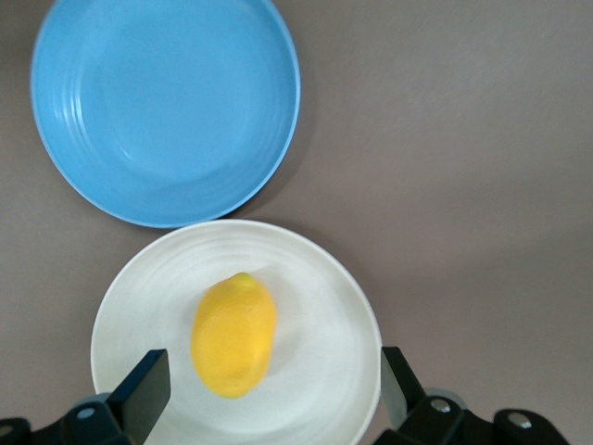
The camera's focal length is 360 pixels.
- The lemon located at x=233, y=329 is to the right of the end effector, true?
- No
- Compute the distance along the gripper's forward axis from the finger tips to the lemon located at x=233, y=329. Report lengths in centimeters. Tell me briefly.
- The lemon located at x=233, y=329: 8.1 cm.
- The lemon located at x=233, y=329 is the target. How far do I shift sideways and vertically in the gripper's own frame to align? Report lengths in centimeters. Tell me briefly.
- It's 3.3 cm to the left and 2.2 cm down.
